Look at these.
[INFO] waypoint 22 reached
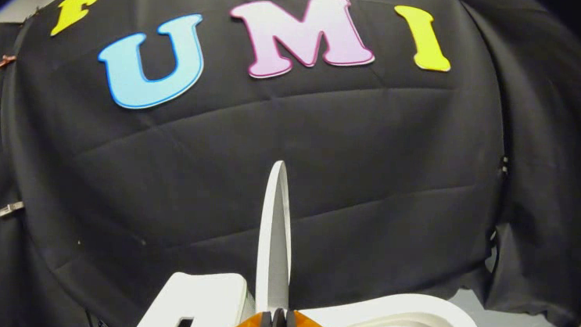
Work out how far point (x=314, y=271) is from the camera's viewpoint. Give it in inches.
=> 30.3 inches
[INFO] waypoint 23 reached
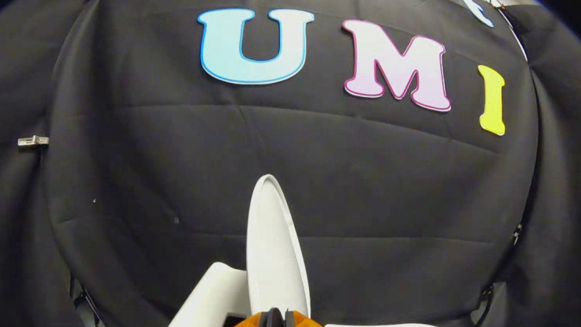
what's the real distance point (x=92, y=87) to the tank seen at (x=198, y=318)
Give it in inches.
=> 33.2 inches
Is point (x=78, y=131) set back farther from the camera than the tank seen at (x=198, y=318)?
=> Yes
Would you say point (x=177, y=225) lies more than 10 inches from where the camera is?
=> Yes
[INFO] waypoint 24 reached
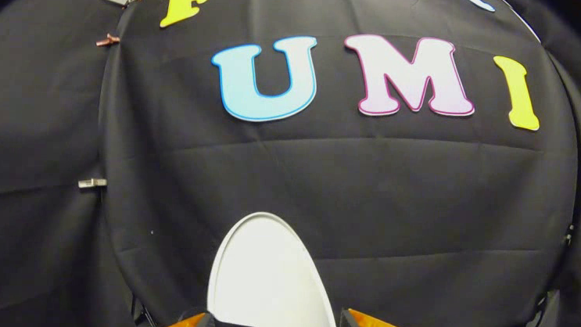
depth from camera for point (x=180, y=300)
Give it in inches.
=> 33.2 inches
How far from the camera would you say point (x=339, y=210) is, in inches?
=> 28.6 inches
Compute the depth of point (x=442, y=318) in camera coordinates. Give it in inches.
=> 25.0 inches
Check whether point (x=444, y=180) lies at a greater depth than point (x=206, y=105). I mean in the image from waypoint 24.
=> No
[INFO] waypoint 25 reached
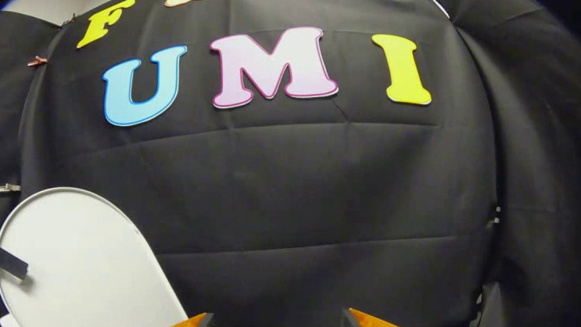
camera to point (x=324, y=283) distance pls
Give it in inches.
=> 26.3 inches
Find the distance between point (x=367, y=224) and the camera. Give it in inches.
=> 27.4 inches
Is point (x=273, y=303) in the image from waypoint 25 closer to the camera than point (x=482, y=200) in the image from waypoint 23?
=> Yes
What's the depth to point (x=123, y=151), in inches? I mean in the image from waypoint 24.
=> 33.5 inches
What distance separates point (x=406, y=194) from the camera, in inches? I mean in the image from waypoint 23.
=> 29.1 inches
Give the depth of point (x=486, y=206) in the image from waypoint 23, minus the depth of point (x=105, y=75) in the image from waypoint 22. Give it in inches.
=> 6.3 inches
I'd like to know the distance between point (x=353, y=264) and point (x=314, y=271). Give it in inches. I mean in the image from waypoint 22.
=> 5.5 inches
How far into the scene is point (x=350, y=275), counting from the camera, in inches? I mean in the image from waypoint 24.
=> 27.8 inches
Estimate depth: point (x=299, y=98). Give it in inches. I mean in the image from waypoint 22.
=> 27.6 inches
